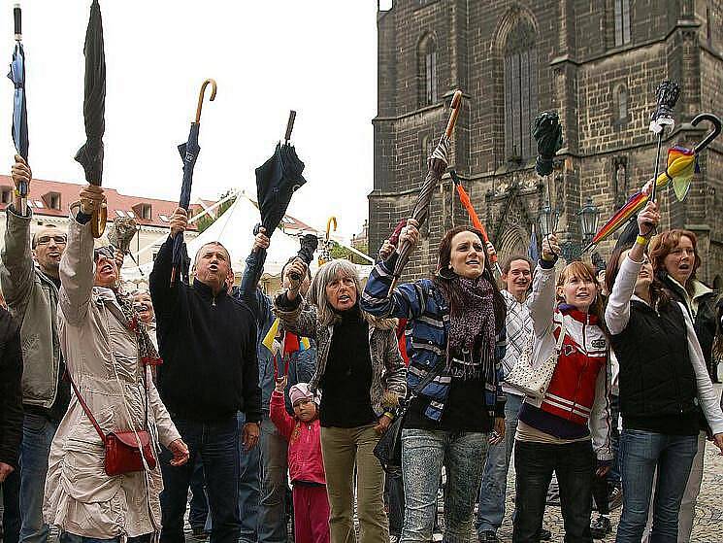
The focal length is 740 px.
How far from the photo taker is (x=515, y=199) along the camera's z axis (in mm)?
28781

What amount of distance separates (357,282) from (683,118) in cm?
2232

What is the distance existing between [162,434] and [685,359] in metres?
2.93

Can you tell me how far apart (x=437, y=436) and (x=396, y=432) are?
253mm

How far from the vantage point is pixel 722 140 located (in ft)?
85.4

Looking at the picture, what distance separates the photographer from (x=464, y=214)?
30344 mm

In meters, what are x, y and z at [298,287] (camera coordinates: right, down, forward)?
(-0.38, 0.09, 4.42)

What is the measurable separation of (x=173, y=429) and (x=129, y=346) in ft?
1.86

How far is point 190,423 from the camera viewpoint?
443 centimetres

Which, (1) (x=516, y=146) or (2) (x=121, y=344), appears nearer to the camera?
(2) (x=121, y=344)

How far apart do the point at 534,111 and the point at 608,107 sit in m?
3.72

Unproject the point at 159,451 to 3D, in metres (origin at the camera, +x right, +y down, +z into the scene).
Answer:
(-1.05, 0.93, 3.86)

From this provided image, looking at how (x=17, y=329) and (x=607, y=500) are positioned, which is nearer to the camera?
(x=17, y=329)

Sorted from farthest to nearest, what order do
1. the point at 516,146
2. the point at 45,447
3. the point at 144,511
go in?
1. the point at 516,146
2. the point at 45,447
3. the point at 144,511

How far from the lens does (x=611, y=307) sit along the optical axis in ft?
13.5

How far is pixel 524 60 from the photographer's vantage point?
30.1 m

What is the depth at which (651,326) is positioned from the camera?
4.23 meters

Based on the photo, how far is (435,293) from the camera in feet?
13.0

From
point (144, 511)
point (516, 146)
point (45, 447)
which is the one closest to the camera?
point (144, 511)

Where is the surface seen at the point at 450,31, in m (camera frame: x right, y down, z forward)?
(3.78, -10.15, 31.42)

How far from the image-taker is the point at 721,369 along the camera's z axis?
21.3 m

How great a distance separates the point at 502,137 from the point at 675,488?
1074 inches

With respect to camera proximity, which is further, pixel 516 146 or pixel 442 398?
pixel 516 146
